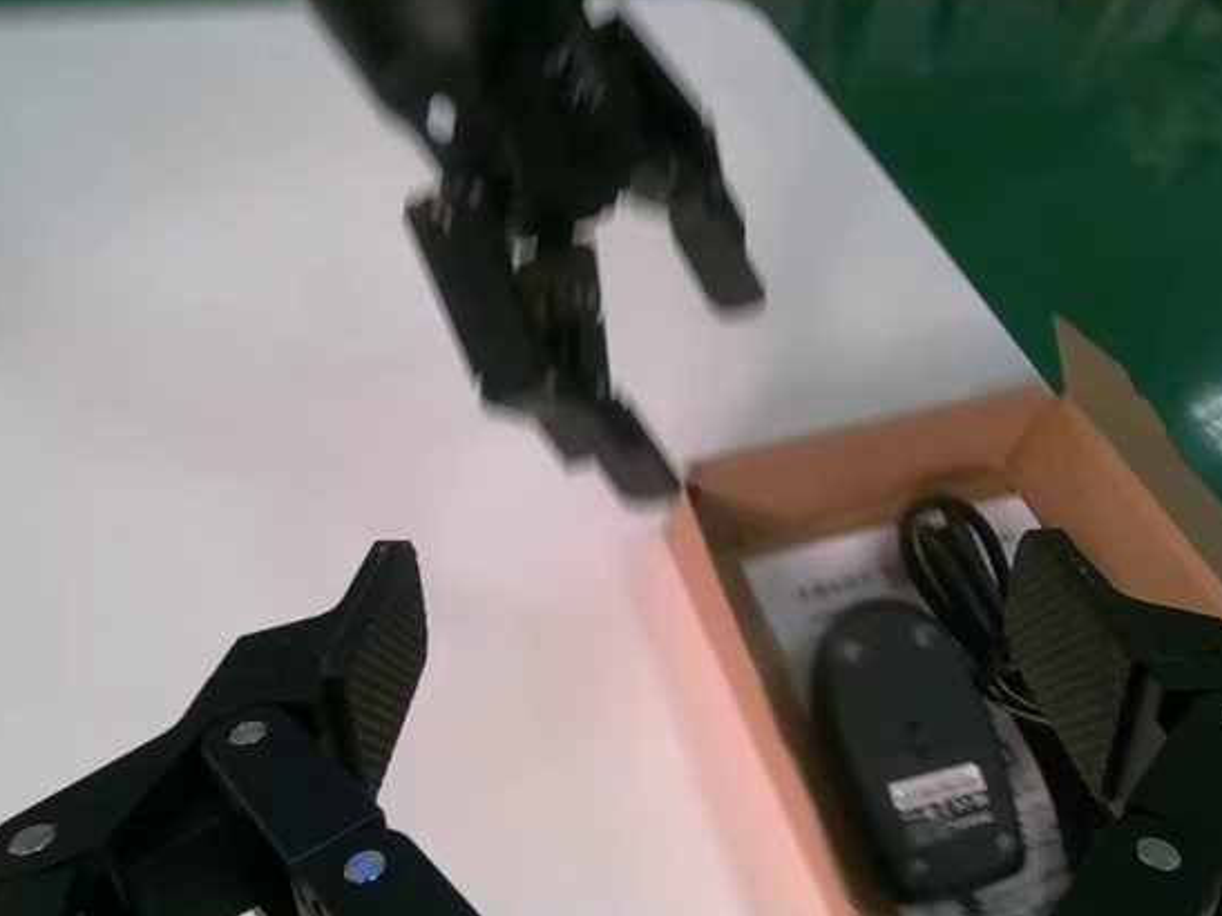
how long is the mouse
(Unit: centimetres) Answer in JSON.
=> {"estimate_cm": 12}
